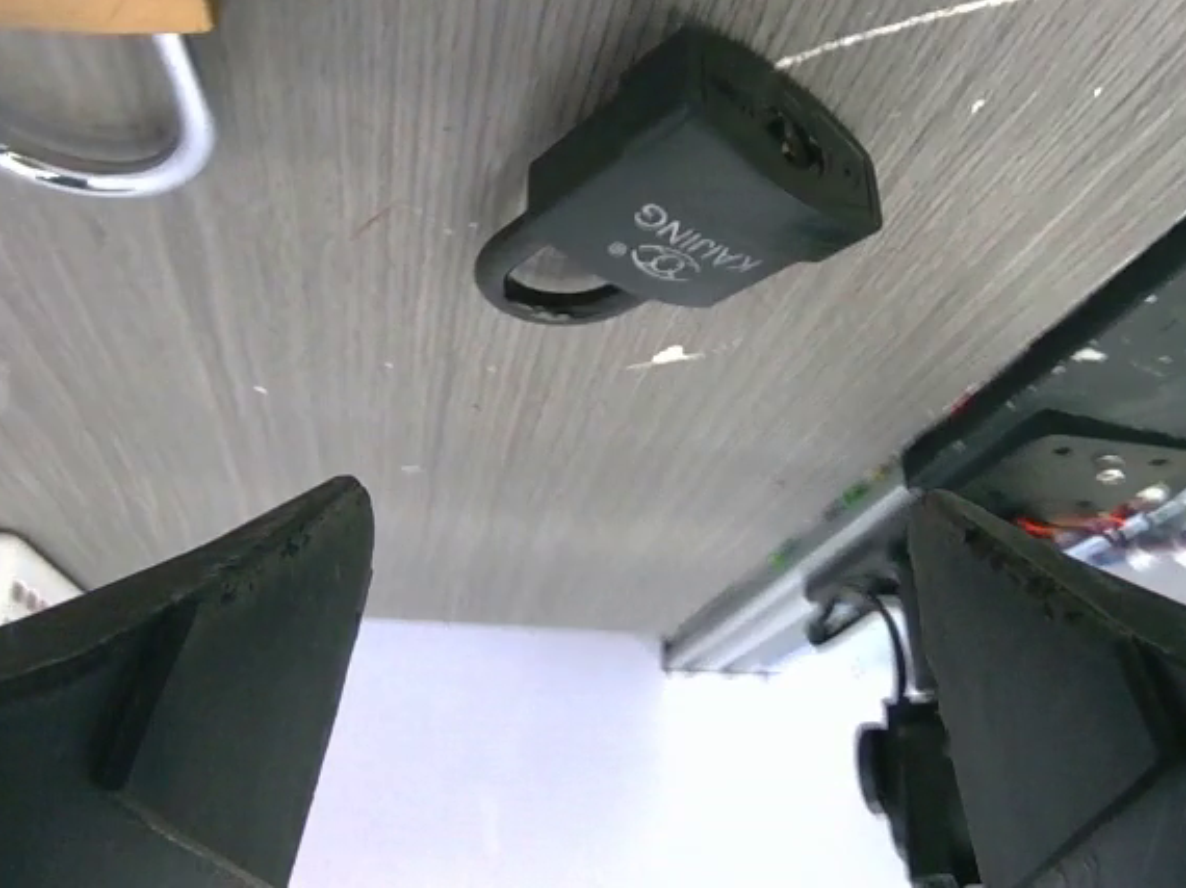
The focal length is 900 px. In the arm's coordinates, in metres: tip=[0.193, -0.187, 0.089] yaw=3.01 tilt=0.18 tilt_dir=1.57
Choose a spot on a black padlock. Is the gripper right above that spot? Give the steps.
Black padlock: pixel (708, 181)
Where the gripper would land: (631, 254)
Gap right in the image ~ 0.014 m
Gap up in the image ~ 0.022 m
Image right, in the arm's axes = (cos(yaw), sin(yaw)) = (cos(3.01), sin(3.01)) = (-0.991, 0.131)
Image up, in the arm's axes = (-sin(yaw), cos(yaw)) = (-0.131, -0.991)
Move = gap right * image right + gap up * image up = 0.014 * (-0.991, 0.131) + 0.022 * (-0.131, -0.991) = (-0.017, -0.020) m
New position = tip + move = (0.193, -0.187) + (-0.017, -0.020) = (0.176, -0.207) m
Distance to move = sqrt((-0.017)**2 + (-0.020)**2) = 0.026 m
Lined up (within 0.02 m)? 0.026 >= 0.02, so no
